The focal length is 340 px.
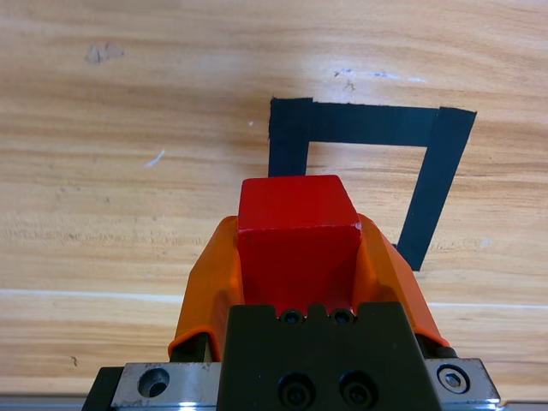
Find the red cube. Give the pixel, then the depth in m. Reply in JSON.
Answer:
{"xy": [297, 235], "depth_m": 0.110}

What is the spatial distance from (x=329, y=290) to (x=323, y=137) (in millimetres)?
83

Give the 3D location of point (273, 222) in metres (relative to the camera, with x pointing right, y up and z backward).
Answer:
(0.000, -0.005, -0.112)

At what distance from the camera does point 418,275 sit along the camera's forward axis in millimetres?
218

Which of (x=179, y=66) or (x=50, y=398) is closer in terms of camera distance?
(x=179, y=66)

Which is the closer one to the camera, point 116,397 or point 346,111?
point 116,397

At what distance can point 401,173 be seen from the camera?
18.2 centimetres

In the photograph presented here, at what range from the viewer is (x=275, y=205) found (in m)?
0.12

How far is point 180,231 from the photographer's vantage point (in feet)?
0.65

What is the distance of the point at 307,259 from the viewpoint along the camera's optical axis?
0.12 m

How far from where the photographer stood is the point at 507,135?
0.17 metres

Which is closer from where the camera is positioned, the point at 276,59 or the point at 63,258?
the point at 276,59

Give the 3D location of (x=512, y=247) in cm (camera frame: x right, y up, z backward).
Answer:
(15.0, -2.5, -20.9)

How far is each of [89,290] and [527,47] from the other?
0.907ft

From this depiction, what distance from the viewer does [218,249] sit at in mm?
116

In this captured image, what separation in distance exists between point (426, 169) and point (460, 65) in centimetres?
5.2

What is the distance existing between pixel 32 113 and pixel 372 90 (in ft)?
0.54

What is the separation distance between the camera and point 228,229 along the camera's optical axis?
0.13 meters
